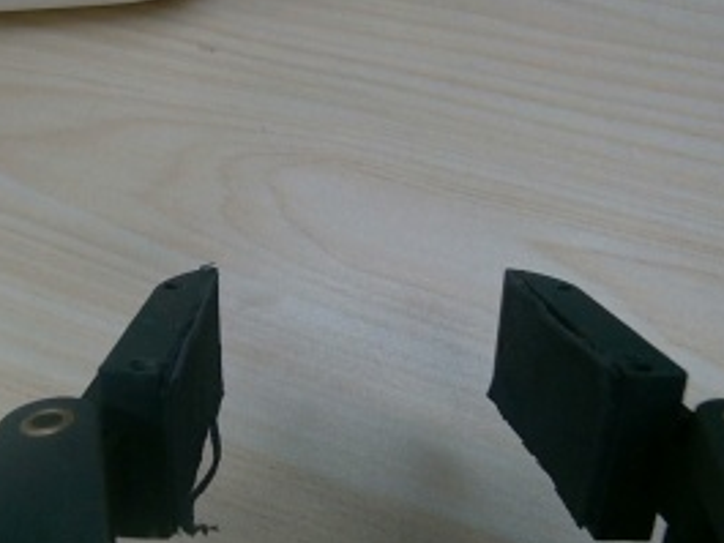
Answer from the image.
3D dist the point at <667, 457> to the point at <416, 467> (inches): 2.2
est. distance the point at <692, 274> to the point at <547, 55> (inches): 3.1
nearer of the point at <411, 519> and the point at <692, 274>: point at <411, 519>
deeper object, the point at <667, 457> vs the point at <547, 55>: point at <547, 55>
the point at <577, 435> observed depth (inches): 3.1
